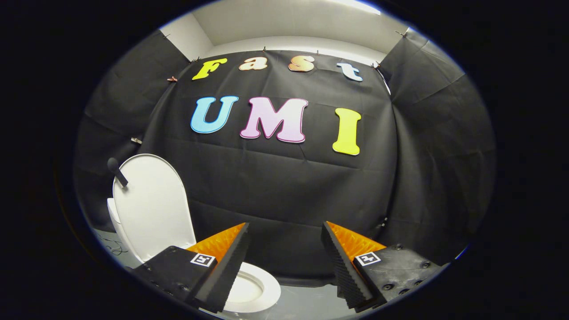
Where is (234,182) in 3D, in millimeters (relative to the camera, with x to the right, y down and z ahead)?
(-284, 98, 733)

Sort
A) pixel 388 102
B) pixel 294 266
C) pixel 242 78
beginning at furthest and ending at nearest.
pixel 242 78, pixel 388 102, pixel 294 266

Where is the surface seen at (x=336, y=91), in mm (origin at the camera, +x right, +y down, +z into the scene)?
(319, -557, 804)

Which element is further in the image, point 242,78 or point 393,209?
point 242,78

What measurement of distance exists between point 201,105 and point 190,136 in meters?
0.281

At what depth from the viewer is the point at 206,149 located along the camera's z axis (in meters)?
0.774

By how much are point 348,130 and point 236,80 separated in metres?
0.898

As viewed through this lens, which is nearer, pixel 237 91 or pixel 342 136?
pixel 342 136

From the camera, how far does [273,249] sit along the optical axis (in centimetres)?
66.2

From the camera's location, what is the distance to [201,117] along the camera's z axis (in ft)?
2.686

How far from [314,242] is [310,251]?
0.072 m

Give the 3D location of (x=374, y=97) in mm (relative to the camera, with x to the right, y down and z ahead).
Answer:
(604, -551, 788)

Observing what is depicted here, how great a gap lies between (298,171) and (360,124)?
48.9 centimetres

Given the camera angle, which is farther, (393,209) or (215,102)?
(215,102)

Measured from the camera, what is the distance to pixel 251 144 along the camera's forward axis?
765 millimetres

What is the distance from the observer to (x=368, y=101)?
0.784m

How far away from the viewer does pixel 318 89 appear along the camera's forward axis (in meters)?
0.812

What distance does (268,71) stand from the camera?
2.839 ft

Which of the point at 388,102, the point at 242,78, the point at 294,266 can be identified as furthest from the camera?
the point at 242,78

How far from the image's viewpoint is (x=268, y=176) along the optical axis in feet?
2.402

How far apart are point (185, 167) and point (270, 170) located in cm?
56.1

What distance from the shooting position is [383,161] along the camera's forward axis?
2.351 feet

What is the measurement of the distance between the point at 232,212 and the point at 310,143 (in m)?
0.592
